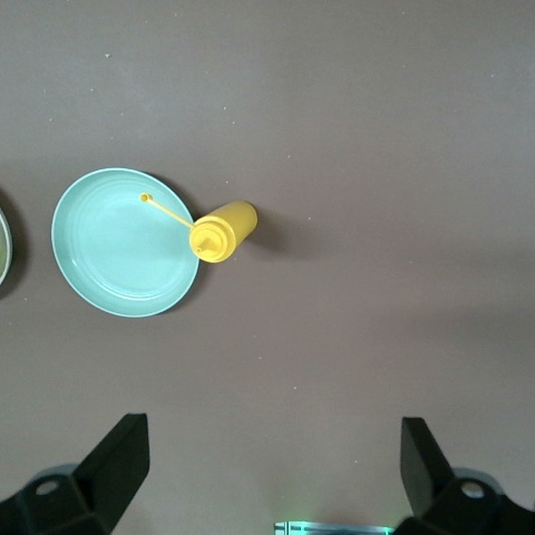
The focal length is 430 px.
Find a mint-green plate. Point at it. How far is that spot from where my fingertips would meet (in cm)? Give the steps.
Where the fingertips would meet: at (278, 426), depth ~ 16.4 cm
Mint-green plate: at (124, 255), depth ~ 58.3 cm
Forward = object depth - fingertip depth = 58.3 - 16.4 = 41.9 cm
Right of the fingertips ~ -23.7 cm
Down from the fingertips ~ -7.8 cm
Straight-line distance = sqrt(forward**2 + right**2 + down**2) = sqrt(41.9**2 + (-23.7)**2 + (-7.8)**2) = 48.8 cm
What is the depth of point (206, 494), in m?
0.685
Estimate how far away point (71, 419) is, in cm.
66.7
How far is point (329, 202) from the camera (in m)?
0.549
